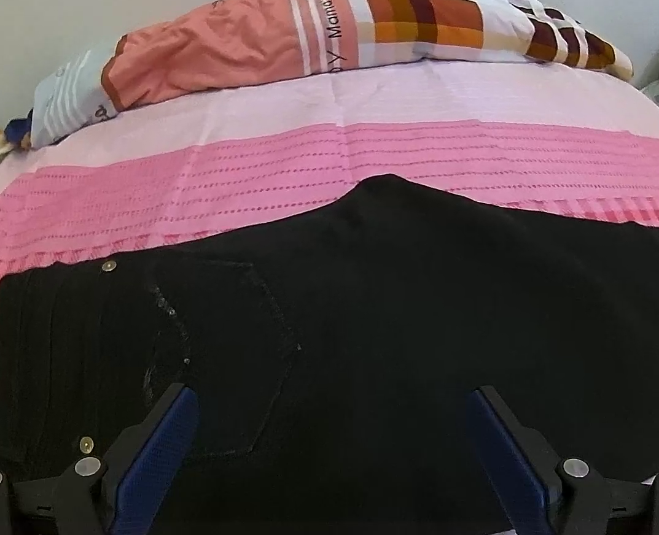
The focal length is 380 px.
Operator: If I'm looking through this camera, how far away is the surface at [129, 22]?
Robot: approx. 46.9 centimeters
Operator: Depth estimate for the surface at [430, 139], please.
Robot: approx. 34.5 centimeters
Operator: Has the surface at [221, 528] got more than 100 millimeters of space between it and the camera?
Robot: yep
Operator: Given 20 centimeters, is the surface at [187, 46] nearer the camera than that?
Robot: nope
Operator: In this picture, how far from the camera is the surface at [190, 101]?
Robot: approx. 44.2 centimeters
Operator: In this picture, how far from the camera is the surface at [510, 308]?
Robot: approx. 20.6 centimeters
